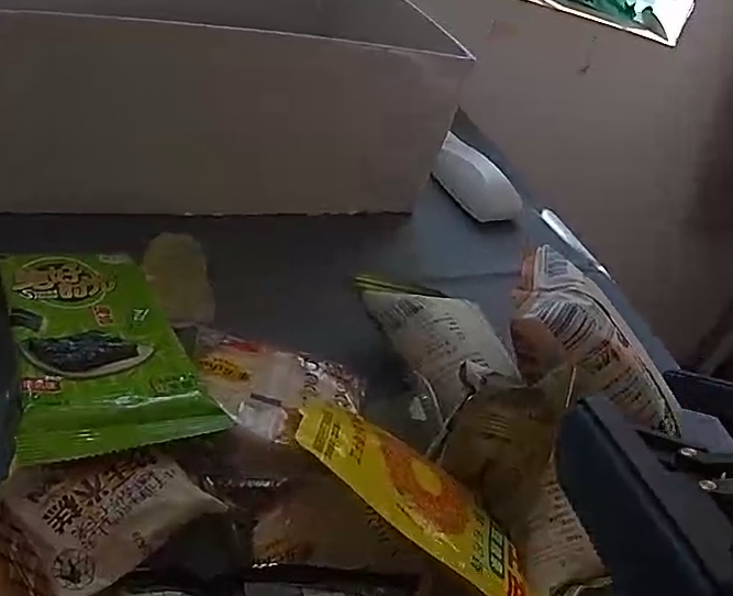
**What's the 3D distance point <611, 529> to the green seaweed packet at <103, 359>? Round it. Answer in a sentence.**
The segment joining point <611, 529> and the green seaweed packet at <103, 359> has a length of 8 in.

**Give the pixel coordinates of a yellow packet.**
<433, 518>

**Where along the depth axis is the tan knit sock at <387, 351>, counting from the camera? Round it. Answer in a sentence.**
No tan knit sock in view, so I can't say.

